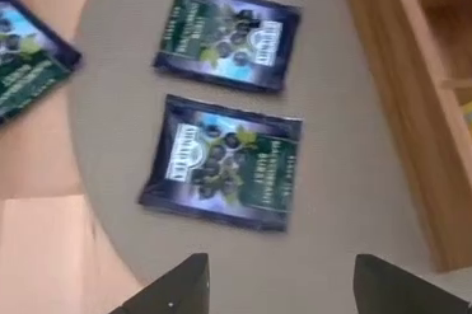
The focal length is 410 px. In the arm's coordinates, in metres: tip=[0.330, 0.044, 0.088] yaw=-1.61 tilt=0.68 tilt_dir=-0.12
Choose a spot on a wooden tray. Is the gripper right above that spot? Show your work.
Wooden tray: at (457, 27)
Going straight down, the gripper lands at: (259, 300)
Gap right in the image: about 0.121 m
Gap up in the image: about 0.162 m
Image right, in the arm's axes = (cos(yaw), sin(yaw)) = (cos(-1.61), sin(-1.61)) = (-0.039, -0.999)
Image up, in the arm's axes = (-sin(yaw), cos(yaw)) = (0.999, -0.039)
Move = gap right * image right + gap up * image up = 0.121 * (-0.039, -0.999) + 0.162 * (0.999, -0.039) = (0.157, -0.127) m
New position = tip + move = (0.330, 0.044) + (0.157, -0.127) = (0.487, -0.083) m
Distance to move = sqrt(0.157^2 + (-0.127)^2) = 0.202 m
Lined up (within 0.02 m)? 0.202 >= 0.02, so no
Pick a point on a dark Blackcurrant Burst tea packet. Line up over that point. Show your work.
Dark Blackcurrant Burst tea packet: at (224, 165)
Going straight down, the gripper lands at: (259, 300)
Gap right in the image: about -0.019 m
Gap up in the image: about 0.068 m
Image right, in the arm's axes = (cos(yaw), sin(yaw)) = (cos(-1.61), sin(-1.61)) = (-0.039, -0.999)
Image up, in the arm's axes = (-sin(yaw), cos(yaw)) = (0.999, -0.039)
Move = gap right * image right + gap up * image up = -0.019 * (-0.039, -0.999) + 0.068 * (0.999, -0.039) = (0.069, 0.016) m
New position = tip + move = (0.330, 0.044) + (0.069, 0.016) = (0.399, 0.060) m
Distance to move = sqrt(0.069^2 + 0.016^2) = 0.071 m
Lined up to begin with (within 0.02 m)? 0.071 >= 0.02, so no
